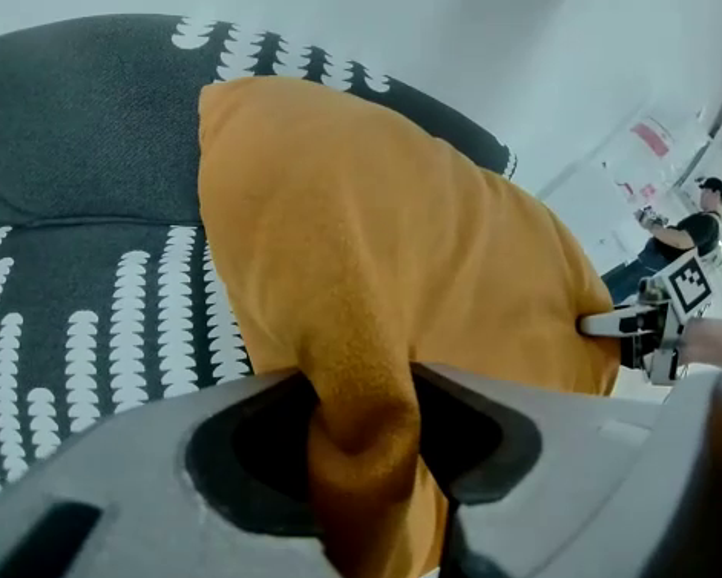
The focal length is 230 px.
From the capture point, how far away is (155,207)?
0.949 ft

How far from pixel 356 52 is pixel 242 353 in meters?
0.490

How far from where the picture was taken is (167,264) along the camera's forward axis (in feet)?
0.969

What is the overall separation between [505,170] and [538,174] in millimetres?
353

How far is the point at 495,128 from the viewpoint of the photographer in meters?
0.460

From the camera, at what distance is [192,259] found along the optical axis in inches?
12.49

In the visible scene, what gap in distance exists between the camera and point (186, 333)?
0.276 metres

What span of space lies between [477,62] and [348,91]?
11.51 inches

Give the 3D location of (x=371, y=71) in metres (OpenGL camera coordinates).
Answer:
(0.016, 0.339, -0.269)

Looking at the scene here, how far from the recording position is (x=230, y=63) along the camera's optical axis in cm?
18.3

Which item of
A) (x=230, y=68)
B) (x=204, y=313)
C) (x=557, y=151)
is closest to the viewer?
(x=230, y=68)

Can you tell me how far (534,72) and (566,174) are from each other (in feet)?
2.081

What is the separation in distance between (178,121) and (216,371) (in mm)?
331

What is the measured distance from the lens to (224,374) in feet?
0.927

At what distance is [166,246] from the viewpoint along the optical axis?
12.38 inches

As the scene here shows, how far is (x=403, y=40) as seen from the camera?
0.246 metres

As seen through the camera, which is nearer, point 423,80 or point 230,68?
point 230,68

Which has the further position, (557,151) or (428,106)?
(557,151)

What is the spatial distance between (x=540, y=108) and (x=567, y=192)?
519 mm

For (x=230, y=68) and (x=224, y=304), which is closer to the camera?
(x=230, y=68)

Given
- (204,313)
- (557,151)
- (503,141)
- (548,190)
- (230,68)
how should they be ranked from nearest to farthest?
1. (230,68)
2. (204,313)
3. (503,141)
4. (557,151)
5. (548,190)

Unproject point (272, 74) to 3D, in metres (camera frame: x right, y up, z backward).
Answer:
(-0.117, 0.270, -0.211)

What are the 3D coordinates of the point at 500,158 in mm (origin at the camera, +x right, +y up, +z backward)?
(374, 337, -498)
